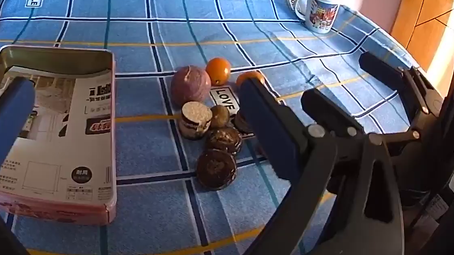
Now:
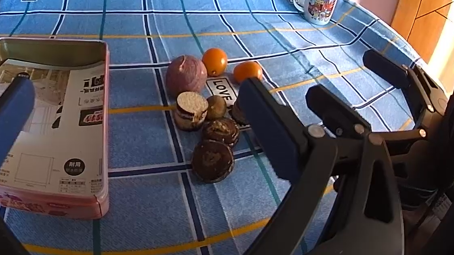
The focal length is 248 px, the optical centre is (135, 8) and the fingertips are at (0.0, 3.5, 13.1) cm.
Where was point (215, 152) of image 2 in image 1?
[219, 160]
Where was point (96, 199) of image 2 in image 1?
[106, 207]
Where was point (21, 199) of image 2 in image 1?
[30, 207]
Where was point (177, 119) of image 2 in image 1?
[181, 128]
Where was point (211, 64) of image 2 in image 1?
[214, 73]
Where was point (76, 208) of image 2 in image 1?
[84, 215]
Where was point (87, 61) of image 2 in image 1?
[92, 69]
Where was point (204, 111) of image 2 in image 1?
[208, 121]
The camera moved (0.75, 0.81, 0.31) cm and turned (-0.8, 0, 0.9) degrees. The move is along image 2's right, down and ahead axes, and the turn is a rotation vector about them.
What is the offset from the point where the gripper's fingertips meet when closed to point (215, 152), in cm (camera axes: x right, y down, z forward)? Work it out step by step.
In image 1: (219, 160)
Lens distortion: too large to triangulate
Depth by eye: about 17.7 cm
Right of the camera: about 6.8 cm
Down from the camera: about 12.2 cm
From the fingertips = (right, down, depth) - fingertips = (6.8, 12.2, 17.7) - (0.0, 3.5, 13.1) = (6.8, 8.7, 4.6) cm
Is that point where the fingertips would close? no
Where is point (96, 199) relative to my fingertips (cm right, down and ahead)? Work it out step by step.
In image 1: (106, 207)
Lens distortion: too large to triangulate
Depth by eye: about 12.4 cm
Right of the camera: about -2.5 cm
Down from the camera: about 12.4 cm
From the fingertips = (right, down, depth) - fingertips = (-2.5, 12.4, 12.4) - (0.0, 3.5, 13.1) = (-2.5, 8.9, -0.7) cm
Is that point where the fingertips would close? no
